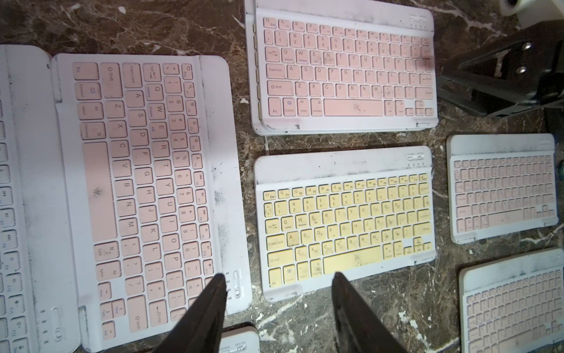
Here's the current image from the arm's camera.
Query: How far does the turned pink keyboard @ 337,71 lie from the point of view of this shot in millimetres?
Result: 229 mm, roughly.
Query: For a two-finger grasp, how wide is the yellow keyboard @ 353,222 in millimetres?
Result: I'd estimate 107 mm.
Query: How far away does the yellow keyboard @ 353,222 sit from the point where this was shot in millimetres?
Result: About 248 mm from the camera.
